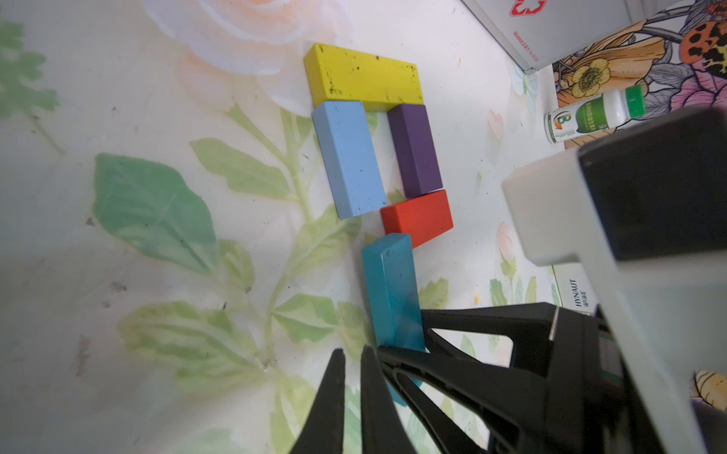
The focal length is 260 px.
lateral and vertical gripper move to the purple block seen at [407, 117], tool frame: Right by 37 mm, up by 67 mm
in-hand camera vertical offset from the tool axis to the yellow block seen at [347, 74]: Up by 92 mm
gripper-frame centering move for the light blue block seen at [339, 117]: Left by 9 mm, up by 72 mm
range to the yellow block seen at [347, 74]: 150 mm
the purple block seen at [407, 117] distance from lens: 180 mm
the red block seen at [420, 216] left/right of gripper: Right
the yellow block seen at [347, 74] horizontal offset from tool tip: Left by 5 mm
